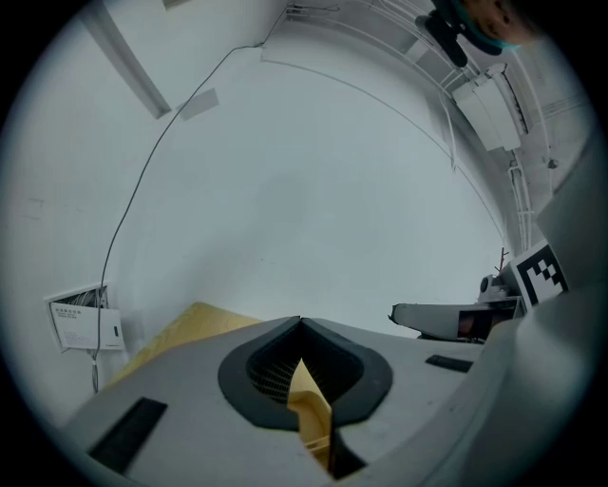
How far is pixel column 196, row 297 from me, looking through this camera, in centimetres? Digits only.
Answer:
46.7
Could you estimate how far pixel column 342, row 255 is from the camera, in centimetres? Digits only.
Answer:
57.5
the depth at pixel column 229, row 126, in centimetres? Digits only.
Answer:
47.5
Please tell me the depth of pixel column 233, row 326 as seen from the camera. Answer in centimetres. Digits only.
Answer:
41.8
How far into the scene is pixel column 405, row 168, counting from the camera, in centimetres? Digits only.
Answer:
64.6
